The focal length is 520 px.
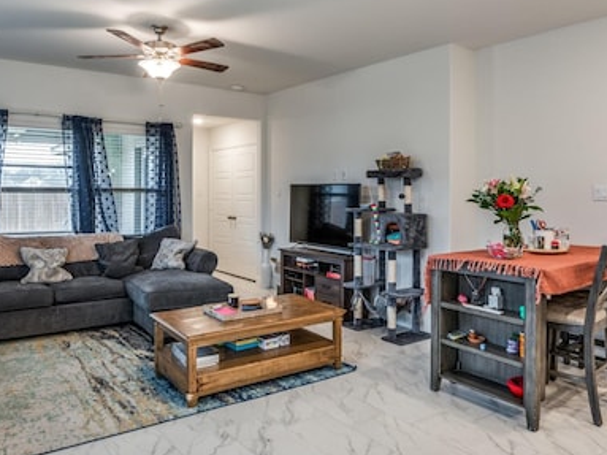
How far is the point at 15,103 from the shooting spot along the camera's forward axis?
210 inches

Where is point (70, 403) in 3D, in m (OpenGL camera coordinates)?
(-1.43, -1.07, -3.18)

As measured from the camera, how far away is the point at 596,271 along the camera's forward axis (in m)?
2.87

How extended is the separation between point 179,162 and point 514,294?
4.46m

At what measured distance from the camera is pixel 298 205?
615 centimetres

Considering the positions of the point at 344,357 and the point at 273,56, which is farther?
the point at 273,56

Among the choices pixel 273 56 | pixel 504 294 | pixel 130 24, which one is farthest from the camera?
pixel 273 56

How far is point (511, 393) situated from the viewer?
3.08 meters

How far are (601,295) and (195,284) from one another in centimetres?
316

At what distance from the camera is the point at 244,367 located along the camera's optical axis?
3.37 m

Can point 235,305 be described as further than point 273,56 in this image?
No

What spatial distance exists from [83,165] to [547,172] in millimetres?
4628

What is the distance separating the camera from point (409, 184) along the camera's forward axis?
15.9ft

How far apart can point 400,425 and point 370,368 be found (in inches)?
36.5

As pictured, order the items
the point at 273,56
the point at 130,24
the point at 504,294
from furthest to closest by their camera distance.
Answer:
the point at 273,56, the point at 130,24, the point at 504,294

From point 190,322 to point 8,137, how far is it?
11.2ft

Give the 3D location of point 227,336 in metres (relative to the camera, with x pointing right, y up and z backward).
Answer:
(-0.48, -0.68, -3.25)

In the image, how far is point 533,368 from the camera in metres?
2.89

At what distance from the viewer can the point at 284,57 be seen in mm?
5091

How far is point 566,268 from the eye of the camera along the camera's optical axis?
2930 mm

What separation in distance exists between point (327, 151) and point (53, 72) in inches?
123

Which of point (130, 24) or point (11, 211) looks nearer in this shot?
point (130, 24)

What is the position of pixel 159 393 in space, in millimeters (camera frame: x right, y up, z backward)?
(-923, -1060, -3334)
